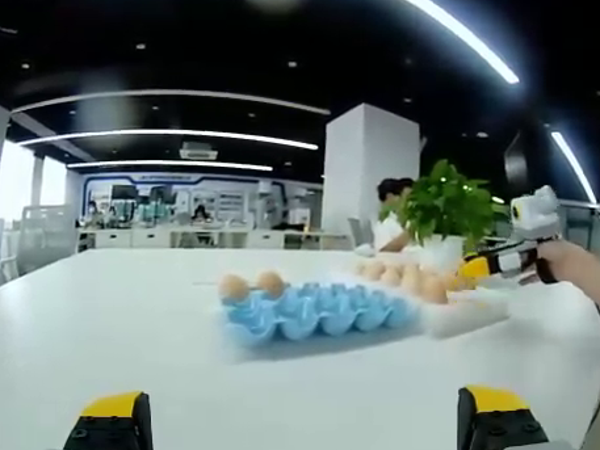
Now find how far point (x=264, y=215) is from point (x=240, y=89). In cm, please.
187.8 centimetres
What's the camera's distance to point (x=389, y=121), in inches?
143.5 inches
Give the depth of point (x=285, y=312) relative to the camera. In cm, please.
29.0 centimetres
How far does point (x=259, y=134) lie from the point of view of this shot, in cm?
511.7 centimetres
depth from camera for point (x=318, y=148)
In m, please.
5.552 metres
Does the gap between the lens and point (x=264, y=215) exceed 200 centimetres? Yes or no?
yes
